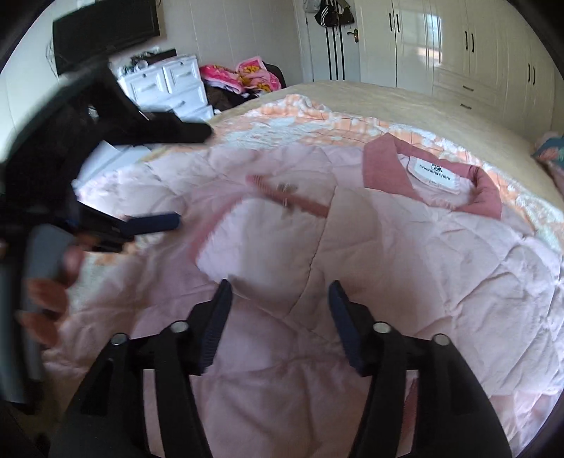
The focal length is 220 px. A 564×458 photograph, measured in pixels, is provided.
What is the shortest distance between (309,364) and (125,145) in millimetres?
165

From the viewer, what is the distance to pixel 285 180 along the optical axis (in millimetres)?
259

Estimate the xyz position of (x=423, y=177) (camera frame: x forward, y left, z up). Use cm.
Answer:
(25.3, -20.4, 7.7)

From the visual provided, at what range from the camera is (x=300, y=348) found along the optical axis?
131 mm

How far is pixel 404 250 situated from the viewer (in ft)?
0.443

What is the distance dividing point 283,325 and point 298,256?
51 mm

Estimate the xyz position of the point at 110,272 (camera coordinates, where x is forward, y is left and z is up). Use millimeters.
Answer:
(184, 191, -46)

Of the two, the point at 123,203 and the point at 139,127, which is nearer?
the point at 139,127

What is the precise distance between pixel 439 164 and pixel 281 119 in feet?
1.265

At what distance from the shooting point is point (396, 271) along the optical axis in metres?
0.126

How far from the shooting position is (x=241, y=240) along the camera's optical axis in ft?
0.513

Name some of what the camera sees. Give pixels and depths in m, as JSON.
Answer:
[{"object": "beige bed", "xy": [370, 99], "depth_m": 0.712}]

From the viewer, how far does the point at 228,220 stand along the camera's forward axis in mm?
167

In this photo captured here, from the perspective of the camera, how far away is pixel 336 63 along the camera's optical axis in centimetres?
219.8

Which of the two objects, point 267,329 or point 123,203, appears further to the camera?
point 123,203

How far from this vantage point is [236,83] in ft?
4.350

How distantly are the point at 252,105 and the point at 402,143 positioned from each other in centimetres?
57.9

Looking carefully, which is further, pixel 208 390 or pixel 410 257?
pixel 410 257
